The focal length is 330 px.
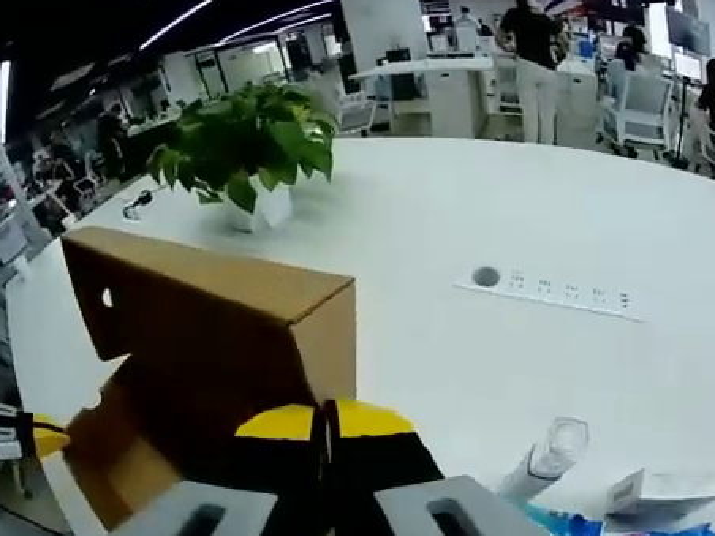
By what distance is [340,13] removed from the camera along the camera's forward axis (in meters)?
4.455

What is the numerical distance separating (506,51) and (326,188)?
7.463 feet

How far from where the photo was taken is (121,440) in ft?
0.953

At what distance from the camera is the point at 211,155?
0.506 meters

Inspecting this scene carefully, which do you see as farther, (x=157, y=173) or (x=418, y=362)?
(x=157, y=173)

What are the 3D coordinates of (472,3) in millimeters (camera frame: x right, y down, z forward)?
(2276, -4790, 4446)

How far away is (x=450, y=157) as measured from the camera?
2.603 ft

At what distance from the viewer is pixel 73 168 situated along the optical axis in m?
3.859

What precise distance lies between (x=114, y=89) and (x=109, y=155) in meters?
1.254

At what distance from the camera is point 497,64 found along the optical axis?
86.92 inches

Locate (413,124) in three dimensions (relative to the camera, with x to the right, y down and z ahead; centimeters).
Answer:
(69.9, -170.5, 369.0)

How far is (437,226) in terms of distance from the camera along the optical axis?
0.563m

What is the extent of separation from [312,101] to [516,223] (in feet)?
1.407

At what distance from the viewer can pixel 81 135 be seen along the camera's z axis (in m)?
3.928

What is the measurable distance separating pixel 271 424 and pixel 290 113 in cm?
56.7

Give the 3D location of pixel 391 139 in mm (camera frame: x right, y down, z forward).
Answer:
(111, -394, 977)

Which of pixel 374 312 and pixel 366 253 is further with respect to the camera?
pixel 366 253

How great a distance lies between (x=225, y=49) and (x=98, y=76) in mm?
2405

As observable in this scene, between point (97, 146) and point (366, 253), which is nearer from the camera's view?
point (366, 253)

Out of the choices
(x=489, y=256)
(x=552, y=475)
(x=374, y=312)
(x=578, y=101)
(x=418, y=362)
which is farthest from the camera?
(x=578, y=101)

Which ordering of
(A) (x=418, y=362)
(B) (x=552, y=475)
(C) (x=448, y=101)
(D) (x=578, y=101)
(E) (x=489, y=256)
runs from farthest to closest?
(C) (x=448, y=101) → (D) (x=578, y=101) → (E) (x=489, y=256) → (A) (x=418, y=362) → (B) (x=552, y=475)

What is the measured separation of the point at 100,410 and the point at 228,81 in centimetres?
624.3

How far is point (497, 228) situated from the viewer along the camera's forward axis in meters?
0.527
